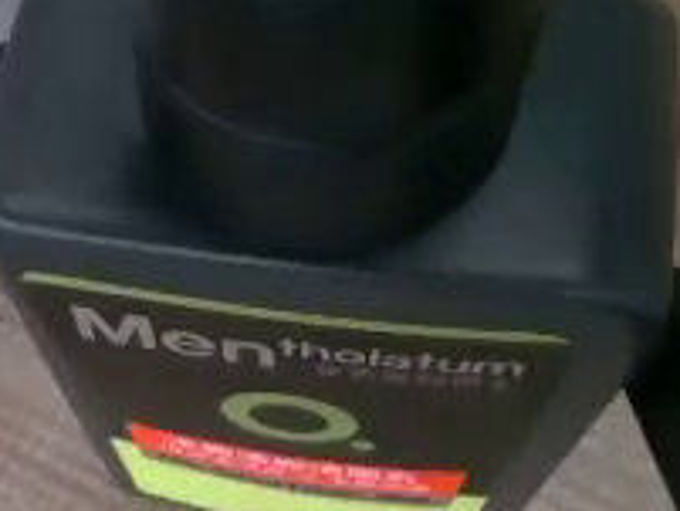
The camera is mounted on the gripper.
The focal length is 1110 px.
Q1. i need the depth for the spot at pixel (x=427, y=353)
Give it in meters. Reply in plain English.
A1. From the lens, the spot at pixel (x=427, y=353) is about 0.098m away.

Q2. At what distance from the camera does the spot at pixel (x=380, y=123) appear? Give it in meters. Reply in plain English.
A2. The spot at pixel (x=380, y=123) sits 0.073m from the camera.

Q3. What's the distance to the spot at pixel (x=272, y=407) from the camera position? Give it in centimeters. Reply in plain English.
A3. The estimated depth of the spot at pixel (x=272, y=407) from the camera is 11.1cm.

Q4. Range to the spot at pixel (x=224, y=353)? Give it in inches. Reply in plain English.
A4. The z-distance from the camera to the spot at pixel (x=224, y=353) is 4.0in.

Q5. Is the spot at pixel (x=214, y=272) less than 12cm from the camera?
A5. yes

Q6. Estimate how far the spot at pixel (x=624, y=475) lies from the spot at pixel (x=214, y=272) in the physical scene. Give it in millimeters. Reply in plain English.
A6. Between the spot at pixel (x=214, y=272) and the spot at pixel (x=624, y=475), the distance is 126mm.

